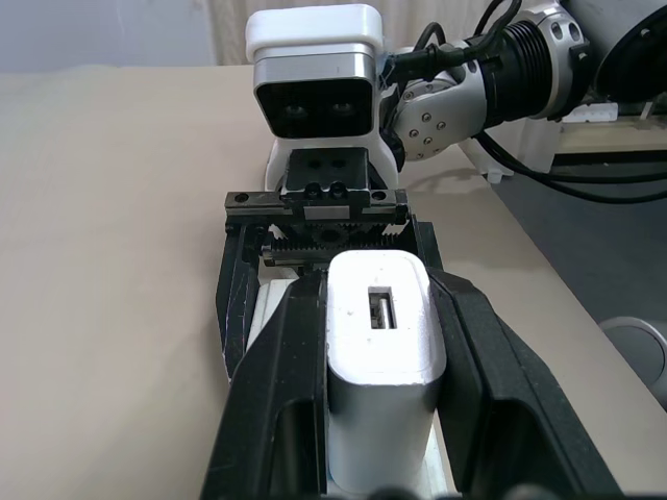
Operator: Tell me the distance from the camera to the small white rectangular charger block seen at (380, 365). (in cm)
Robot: 7.3
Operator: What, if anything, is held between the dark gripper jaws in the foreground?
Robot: The jaws are holding a white, rounded rectangular block with a small slot in its top face.
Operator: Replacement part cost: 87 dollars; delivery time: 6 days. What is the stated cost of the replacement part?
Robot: 87 dollars
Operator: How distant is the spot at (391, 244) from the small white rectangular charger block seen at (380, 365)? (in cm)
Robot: 11.5
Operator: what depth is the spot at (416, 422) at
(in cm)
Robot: 7.8
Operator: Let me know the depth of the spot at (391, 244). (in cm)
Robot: 18.4
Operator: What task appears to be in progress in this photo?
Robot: Robotic equipment appears to be manipulating a small object above a table.
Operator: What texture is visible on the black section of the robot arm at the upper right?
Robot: Parallel ribbed ridges
